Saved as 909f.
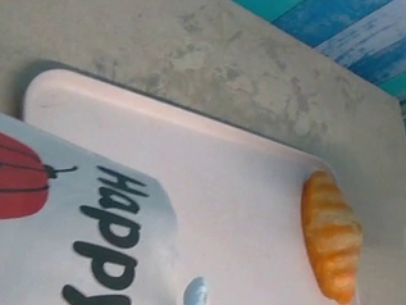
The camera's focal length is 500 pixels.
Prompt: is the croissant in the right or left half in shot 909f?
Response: right

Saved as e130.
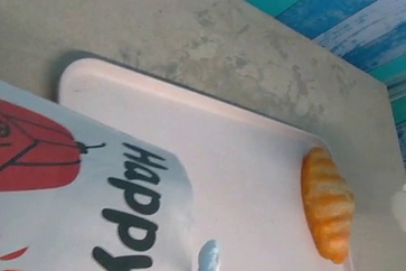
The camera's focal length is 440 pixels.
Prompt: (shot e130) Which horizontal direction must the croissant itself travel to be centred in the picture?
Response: left

